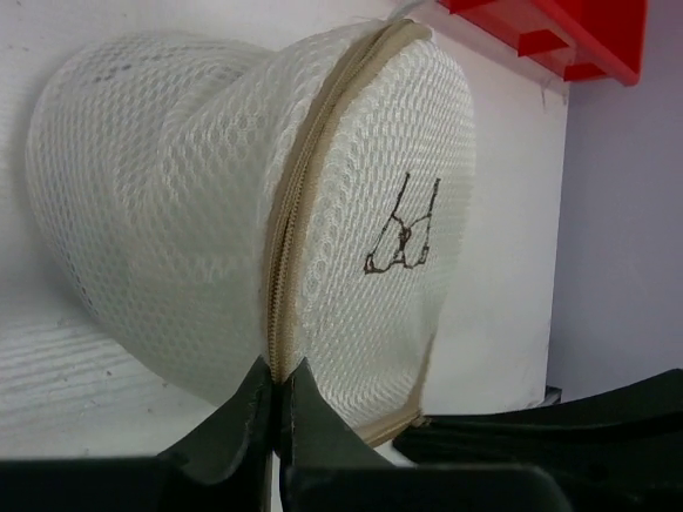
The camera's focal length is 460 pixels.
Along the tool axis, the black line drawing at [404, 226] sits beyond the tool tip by 52 mm.
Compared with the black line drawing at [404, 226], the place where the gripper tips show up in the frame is lower.
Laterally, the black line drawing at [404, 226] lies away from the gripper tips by 43 mm to the right.
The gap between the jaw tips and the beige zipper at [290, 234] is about 44 mm.
